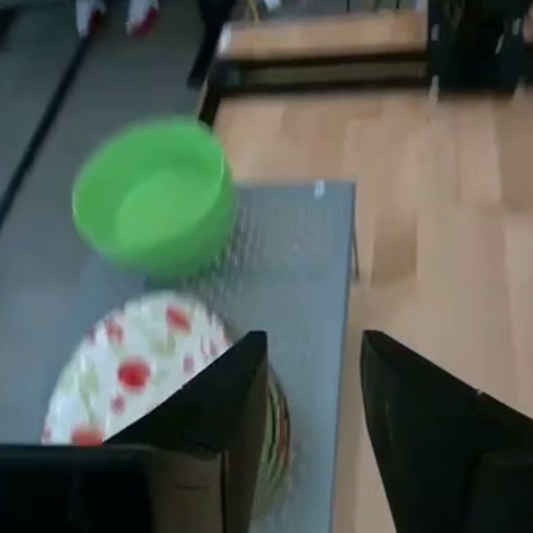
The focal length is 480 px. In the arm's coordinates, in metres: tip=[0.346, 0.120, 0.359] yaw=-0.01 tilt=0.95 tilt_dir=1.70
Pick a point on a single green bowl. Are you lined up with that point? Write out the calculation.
Single green bowl: pixel (153, 196)
Going straight down, the gripper lands at: (370, 526)
Error right in the picture ≈ -0.152 m
Error up in the picture ≈ 0.239 m
Picture right, in the arm's axes = (cos(yaw), sin(yaw)) = (cos(-0.01), sin(-0.01)) = (1.000, -0.010)
Picture up, in the arm's axes = (-sin(yaw), cos(yaw)) = (0.010, 1.000)
Move = error right · picture right + error up · picture up = -0.152 · (1.000, -0.010) + 0.239 · (0.010, 1.000) = (-0.150, 0.241) m
Target = tip + move = (0.346, 0.120) + (-0.150, 0.241) = (0.196, 0.361) m
Length of the move = √((-0.150)² + 0.241²) = 0.284 m
Lined up (within 0.02 m)? 0.284 ≥ 0.02, so no
